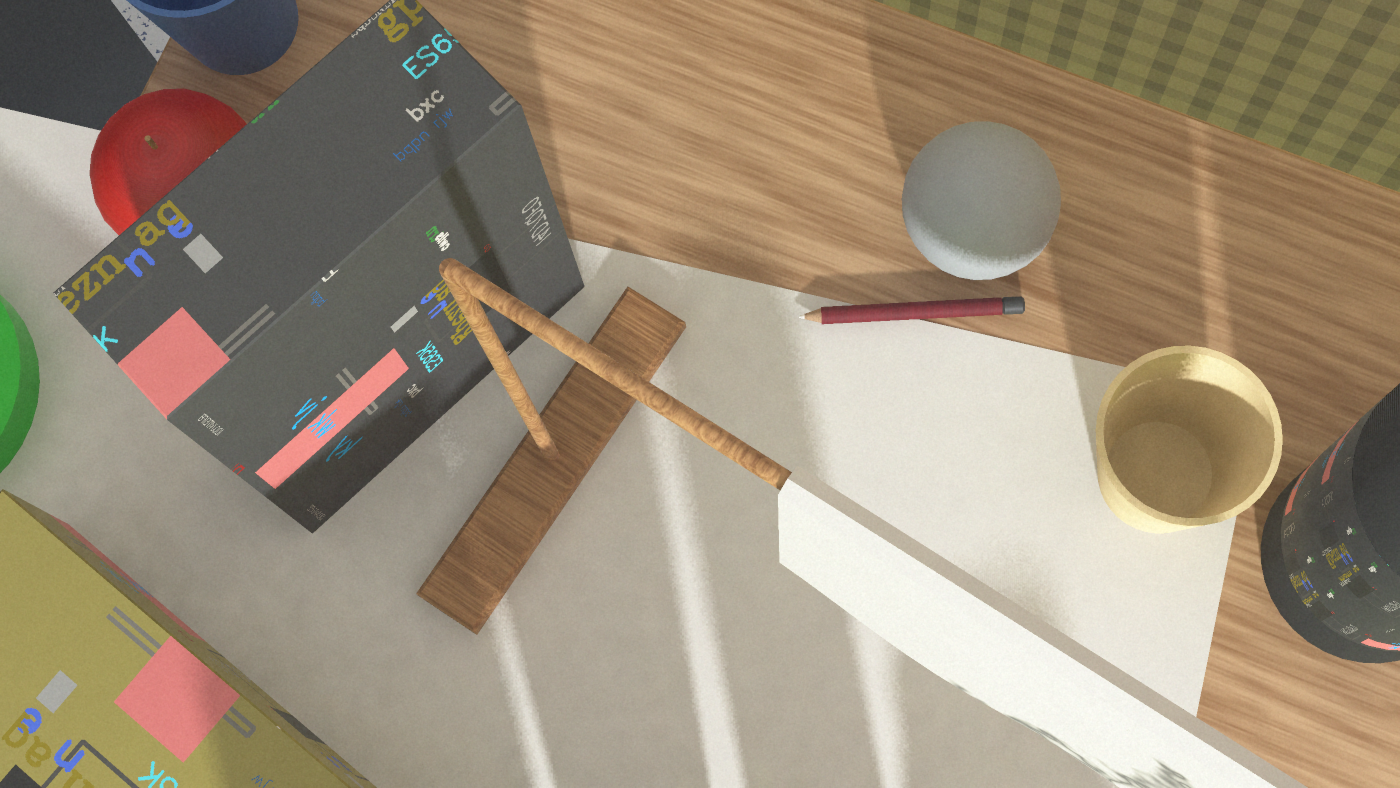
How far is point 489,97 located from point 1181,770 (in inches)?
12.49

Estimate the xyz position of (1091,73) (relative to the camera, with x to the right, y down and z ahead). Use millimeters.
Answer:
(235, -192, 1283)

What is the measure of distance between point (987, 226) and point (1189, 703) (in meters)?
0.214

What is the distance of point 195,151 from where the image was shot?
0.892 m

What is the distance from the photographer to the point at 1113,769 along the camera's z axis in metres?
0.683

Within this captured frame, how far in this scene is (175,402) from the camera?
2.323 ft

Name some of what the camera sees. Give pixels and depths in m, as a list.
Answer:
- pen [917, 310]: 0.920 m
- ball [981, 200]: 0.870 m

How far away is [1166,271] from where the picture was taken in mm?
927

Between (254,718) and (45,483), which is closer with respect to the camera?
(254,718)

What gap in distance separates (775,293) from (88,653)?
32.3 centimetres

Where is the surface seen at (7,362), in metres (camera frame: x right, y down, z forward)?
(-0.297, -0.014, 0.916)

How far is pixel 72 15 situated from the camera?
1468 millimetres

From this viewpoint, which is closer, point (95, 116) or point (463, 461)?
point (463, 461)

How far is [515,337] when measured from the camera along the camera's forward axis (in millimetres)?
918

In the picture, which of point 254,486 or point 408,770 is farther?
point 408,770

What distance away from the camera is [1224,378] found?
2.782 ft

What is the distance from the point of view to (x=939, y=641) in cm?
66.8

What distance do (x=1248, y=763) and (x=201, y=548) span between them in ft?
1.605
